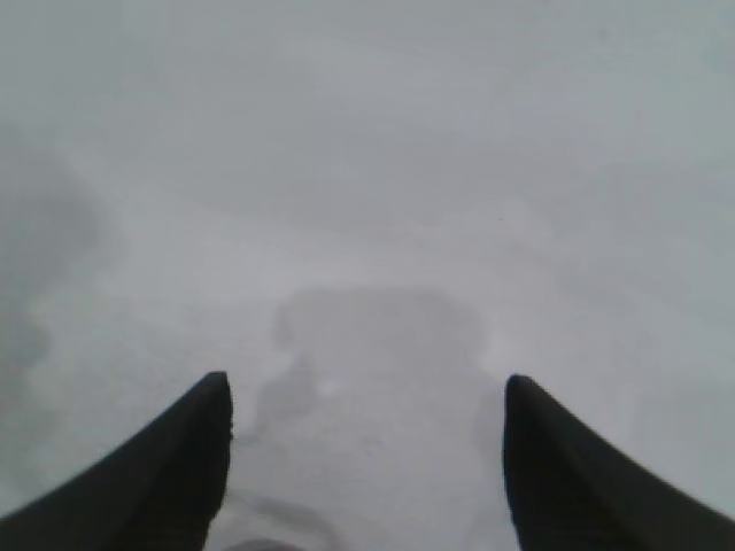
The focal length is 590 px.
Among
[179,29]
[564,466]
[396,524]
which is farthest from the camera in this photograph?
[179,29]

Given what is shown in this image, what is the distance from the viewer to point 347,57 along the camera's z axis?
0.272 m

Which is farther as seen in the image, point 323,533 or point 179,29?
point 179,29

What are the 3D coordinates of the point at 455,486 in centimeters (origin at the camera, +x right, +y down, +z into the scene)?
(3.2, 8.5, 22.4)

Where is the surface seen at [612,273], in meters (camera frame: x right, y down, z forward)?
(0.099, 0.004, 0.243)

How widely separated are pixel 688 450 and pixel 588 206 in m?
0.103

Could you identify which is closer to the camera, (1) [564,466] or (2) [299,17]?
(1) [564,466]

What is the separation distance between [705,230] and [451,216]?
105 mm

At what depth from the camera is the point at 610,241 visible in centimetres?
24.7

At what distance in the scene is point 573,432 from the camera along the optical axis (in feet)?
0.317

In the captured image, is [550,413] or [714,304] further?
[714,304]

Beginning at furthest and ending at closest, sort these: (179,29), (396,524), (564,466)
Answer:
(179,29) → (396,524) → (564,466)

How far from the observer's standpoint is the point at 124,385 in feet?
0.782

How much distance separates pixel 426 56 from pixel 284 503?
20.0 cm

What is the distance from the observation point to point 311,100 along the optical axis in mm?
267

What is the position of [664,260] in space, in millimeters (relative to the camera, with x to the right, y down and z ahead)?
(121, -1, 245)

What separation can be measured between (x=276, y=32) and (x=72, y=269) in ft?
0.458

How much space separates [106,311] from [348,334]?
10.1 cm

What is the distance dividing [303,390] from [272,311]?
3.5 cm

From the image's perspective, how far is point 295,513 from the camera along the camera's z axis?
0.735 feet

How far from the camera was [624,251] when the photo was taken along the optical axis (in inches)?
9.67

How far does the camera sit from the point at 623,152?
25.7 cm

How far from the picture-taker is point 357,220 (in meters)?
0.252
